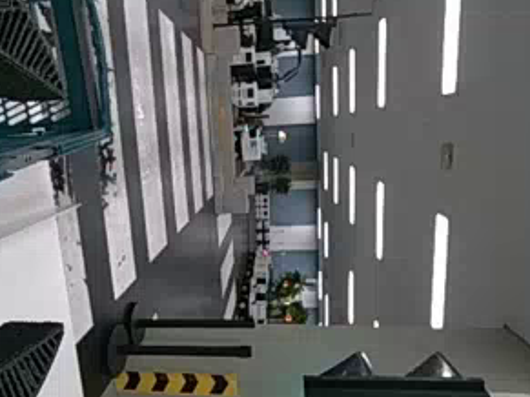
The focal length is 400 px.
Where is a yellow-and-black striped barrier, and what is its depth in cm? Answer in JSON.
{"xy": [153, 383], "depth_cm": 249.2}
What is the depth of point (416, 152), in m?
4.538
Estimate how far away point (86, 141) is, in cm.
39.5
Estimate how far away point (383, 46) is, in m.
5.629
